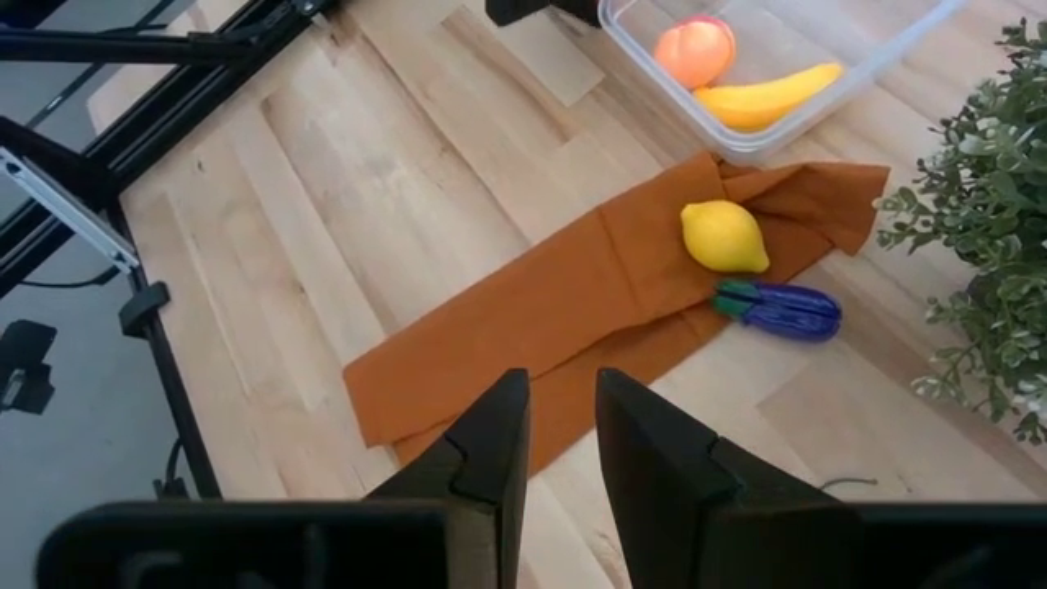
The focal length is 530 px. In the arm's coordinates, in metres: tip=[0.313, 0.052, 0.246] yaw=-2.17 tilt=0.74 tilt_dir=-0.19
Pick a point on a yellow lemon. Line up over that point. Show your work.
Yellow lemon: pixel (725, 234)
Where the gripper would land: (671, 446)
Error right in the image ~ 0.045 m
Error up in the image ~ 0.127 m
Image right, in the arm's axes = (cos(yaw), sin(yaw)) = (cos(-2.17), sin(-2.17)) = (-0.564, -0.826)
Image up, in the arm's axes = (-sin(yaw), cos(yaw)) = (0.826, -0.564)
Move = error right * image right + error up * image up = 0.045 * (-0.564, -0.826) + 0.127 * (0.826, -0.564) = (0.080, -0.109) m
Target = tip + move = (0.313, 0.052) + (0.080, -0.109) = (0.393, -0.057) m
Distance to move = sqrt(0.080**2 + (-0.109)**2) = 0.135 m
Lined up before the move (within 0.02 m)? 0.135 >= 0.02, so no
